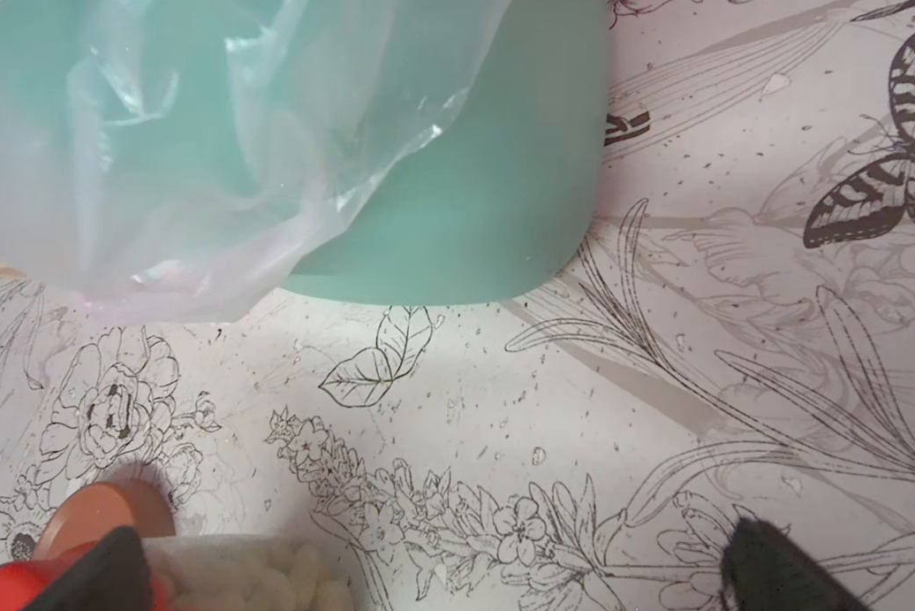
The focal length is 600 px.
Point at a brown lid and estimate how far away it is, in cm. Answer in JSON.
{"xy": [124, 503], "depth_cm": 29.5}
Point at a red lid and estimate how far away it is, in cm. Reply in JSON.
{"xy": [11, 584], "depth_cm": 15.5}
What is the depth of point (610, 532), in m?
0.216
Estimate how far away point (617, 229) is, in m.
0.256
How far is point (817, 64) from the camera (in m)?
0.244
